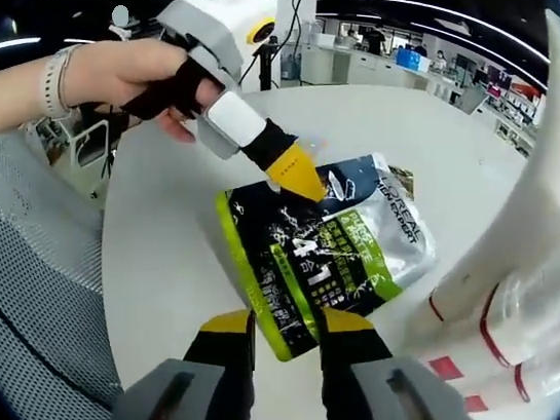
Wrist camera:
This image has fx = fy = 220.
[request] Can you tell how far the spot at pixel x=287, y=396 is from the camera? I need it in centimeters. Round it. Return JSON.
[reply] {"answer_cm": 8}
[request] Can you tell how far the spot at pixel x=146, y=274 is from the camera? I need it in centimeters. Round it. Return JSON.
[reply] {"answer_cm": 14}
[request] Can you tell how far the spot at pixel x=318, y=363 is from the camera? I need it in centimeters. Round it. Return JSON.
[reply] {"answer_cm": 10}
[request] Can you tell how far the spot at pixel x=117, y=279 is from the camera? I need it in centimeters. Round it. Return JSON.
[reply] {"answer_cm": 13}
